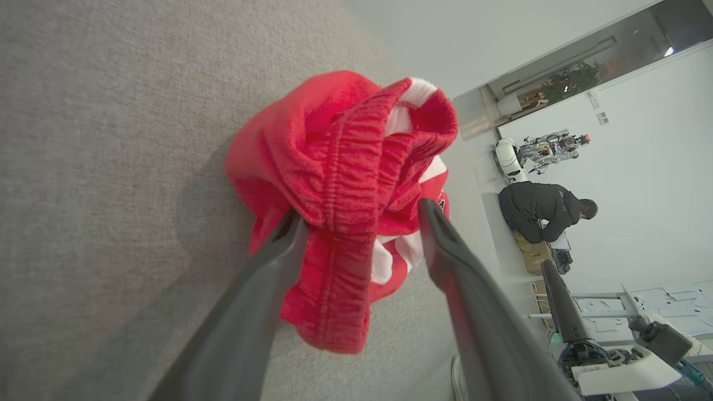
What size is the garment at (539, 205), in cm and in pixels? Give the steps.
True size ≈ 49.1 cm
Edges: (537, 183), (543, 240)
Size in pixels = √((543 - 537)² + (240 - 183)²) = 57 px
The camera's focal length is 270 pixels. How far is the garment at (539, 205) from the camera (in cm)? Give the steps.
Depth = focal length × true size / size in pixels = 270 × 49.1 / 57 = 232.6 cm
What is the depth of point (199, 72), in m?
0.142
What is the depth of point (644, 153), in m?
2.580
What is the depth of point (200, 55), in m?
0.145
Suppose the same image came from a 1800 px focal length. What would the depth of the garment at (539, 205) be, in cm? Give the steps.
Depth = focal length × true size / size in pixels = 1800 × 49.1 / 57 = 1550.5 cm
